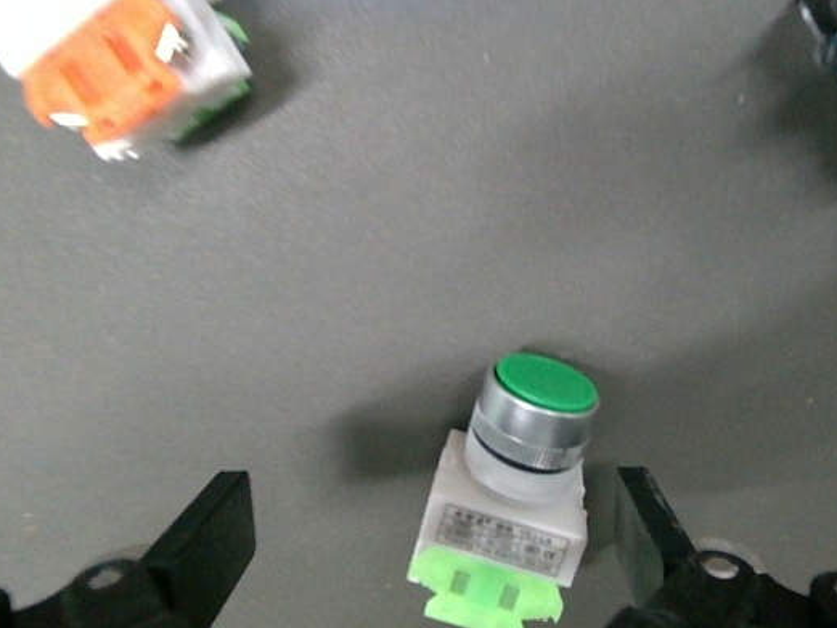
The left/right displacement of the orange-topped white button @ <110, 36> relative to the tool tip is 2.4 in to the left.
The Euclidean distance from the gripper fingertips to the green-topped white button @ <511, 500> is 1.3 in.
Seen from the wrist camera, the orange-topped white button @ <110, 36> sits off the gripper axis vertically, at 4.4 in up.
